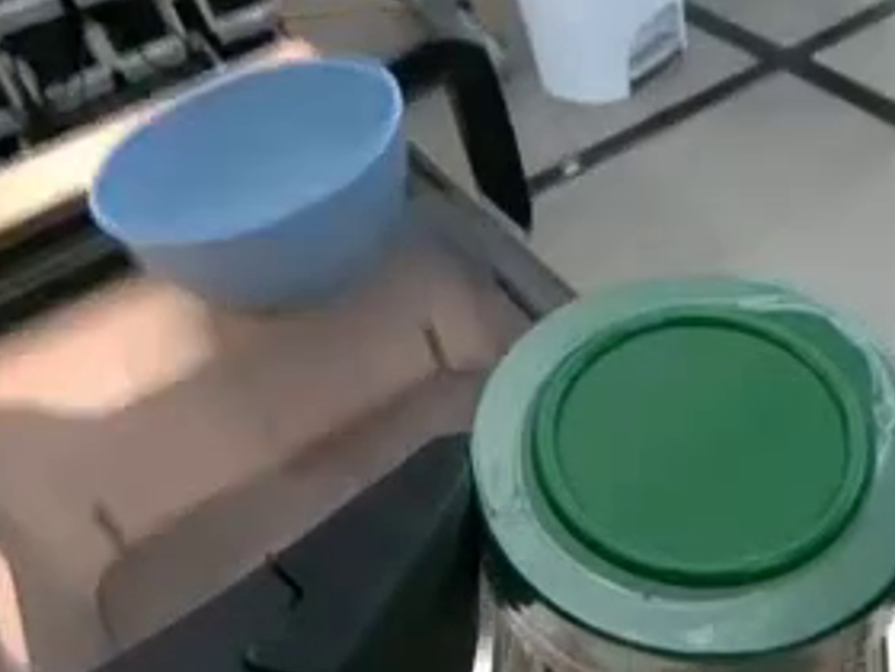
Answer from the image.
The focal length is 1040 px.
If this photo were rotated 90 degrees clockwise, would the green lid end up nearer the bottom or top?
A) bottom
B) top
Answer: A)
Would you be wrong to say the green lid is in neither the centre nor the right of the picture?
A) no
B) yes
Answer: B)
